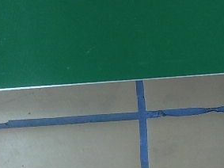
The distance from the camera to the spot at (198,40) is 16 in.
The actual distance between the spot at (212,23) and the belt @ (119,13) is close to 4 in.
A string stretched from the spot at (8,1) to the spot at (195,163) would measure 12 in.
